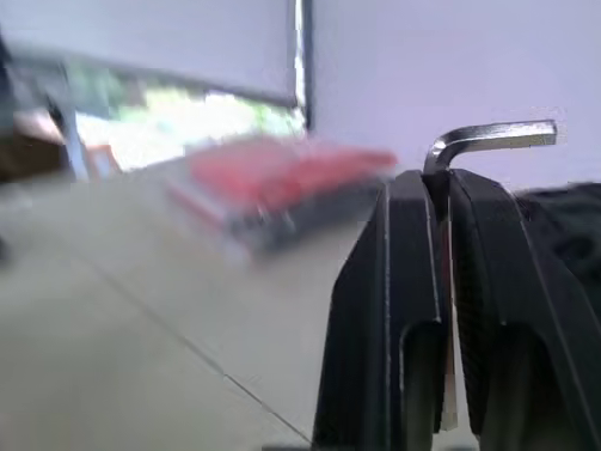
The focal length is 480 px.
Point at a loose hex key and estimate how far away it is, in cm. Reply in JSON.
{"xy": [490, 140], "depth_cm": 9.6}
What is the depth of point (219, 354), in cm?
37.0
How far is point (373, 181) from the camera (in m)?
0.609
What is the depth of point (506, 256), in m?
0.065
